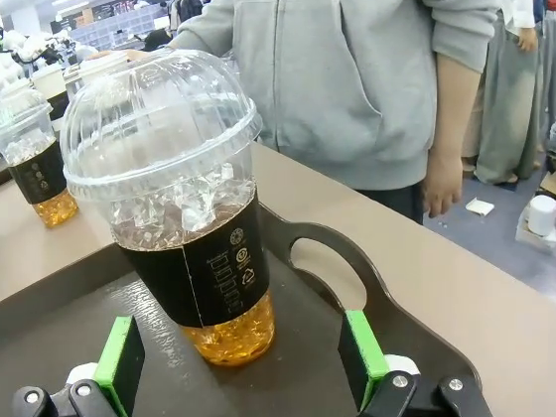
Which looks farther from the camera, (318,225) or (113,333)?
(318,225)

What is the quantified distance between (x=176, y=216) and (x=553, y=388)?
237mm

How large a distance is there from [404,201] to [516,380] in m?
0.433

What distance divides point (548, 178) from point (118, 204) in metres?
1.996

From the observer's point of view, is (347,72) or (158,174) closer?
(158,174)

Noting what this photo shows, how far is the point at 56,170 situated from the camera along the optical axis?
1.246 feet

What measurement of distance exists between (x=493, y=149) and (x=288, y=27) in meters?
1.663

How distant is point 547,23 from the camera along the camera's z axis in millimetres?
1376

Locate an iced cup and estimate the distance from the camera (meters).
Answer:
(194,212), 0.142 meters

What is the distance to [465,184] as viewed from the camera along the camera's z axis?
73.42 inches

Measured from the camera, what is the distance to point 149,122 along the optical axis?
12.4 centimetres

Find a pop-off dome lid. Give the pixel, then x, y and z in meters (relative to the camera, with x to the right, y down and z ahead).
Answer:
[160,112], at (-0.043, -0.035, 0.124)

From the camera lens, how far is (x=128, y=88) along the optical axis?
4.88 inches

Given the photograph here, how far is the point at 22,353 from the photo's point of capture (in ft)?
0.769

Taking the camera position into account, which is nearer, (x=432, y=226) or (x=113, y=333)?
(x=113, y=333)

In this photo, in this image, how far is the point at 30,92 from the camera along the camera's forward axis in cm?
33.8

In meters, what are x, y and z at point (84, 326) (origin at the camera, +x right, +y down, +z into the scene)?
(-0.159, 0.097, 0.257)

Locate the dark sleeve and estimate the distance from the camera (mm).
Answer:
(209, 272), 159 mm

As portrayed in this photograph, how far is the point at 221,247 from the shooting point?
6.14 inches

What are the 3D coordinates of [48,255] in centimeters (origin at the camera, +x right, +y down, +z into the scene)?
(-26.8, 5.4, 35.8)
